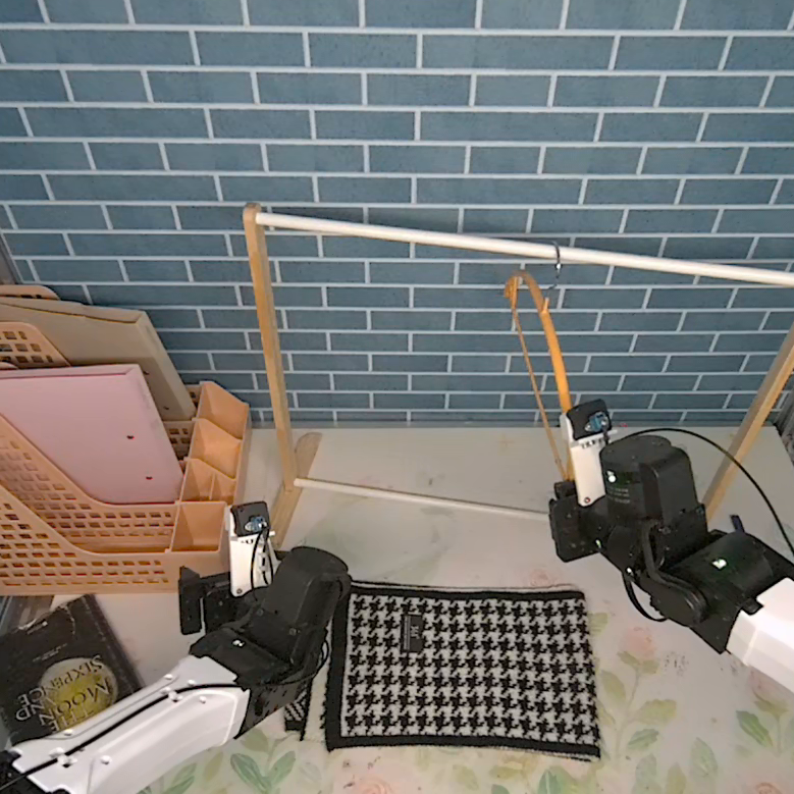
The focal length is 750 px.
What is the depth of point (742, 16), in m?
0.806
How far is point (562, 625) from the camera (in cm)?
97.5
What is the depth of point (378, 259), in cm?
103.5
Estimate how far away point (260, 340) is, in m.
0.920
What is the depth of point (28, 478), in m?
0.970
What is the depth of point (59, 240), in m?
1.010
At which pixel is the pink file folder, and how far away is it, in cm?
(96, 433), 92.9 cm
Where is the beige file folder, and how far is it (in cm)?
(91, 335), 96.6 cm
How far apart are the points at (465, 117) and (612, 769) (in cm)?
78.6
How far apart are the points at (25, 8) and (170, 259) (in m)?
0.314
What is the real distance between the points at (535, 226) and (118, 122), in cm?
53.0
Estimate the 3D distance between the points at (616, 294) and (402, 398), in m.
0.368
